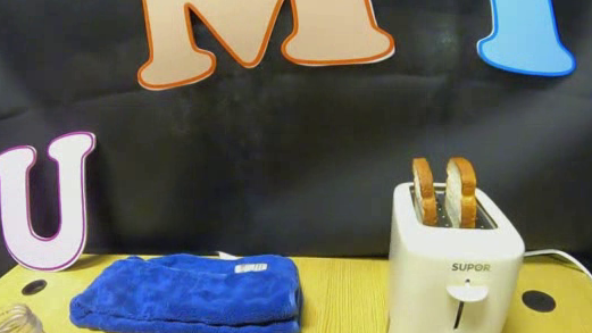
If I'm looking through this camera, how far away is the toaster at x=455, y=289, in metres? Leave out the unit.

0.285

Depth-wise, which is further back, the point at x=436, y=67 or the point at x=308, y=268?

point at x=308, y=268

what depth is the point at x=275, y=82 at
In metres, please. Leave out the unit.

0.542

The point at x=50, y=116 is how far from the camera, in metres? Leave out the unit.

0.617

